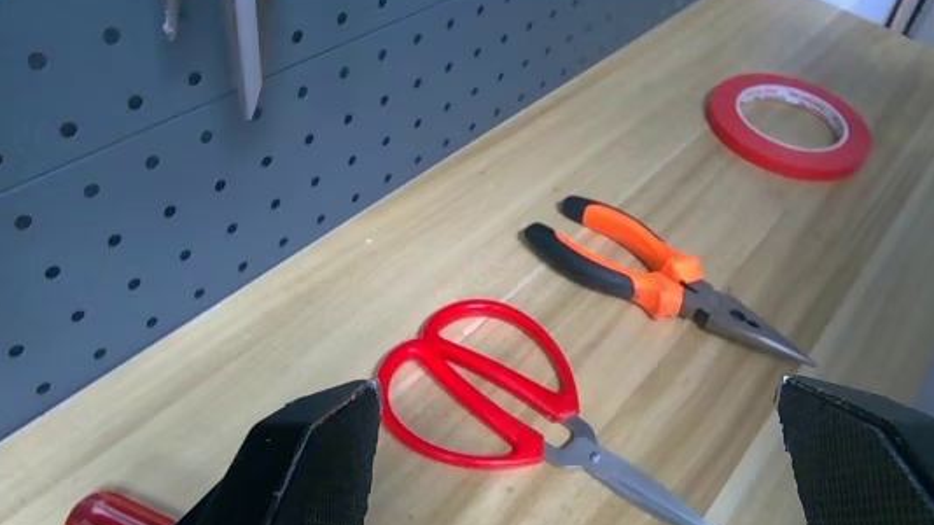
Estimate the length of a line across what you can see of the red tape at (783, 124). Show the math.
Physical span ~ 11.6 cm
Opposite edges: (708, 94), (866, 157)
Span in the image = sqrt((866 - 708)**2 + (157 - 94)**2) = 170 px
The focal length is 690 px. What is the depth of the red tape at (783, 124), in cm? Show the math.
Depth = focal length * physical span / span in the image = 690 * 11.6 / 170 = 47.1 cm
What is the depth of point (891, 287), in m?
0.40
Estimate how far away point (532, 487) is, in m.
0.29
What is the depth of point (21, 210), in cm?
24.4
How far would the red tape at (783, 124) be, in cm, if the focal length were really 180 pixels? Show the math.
Depth = focal length * physical span / span in the image = 180 * 11.6 / 170 = 12.3 cm
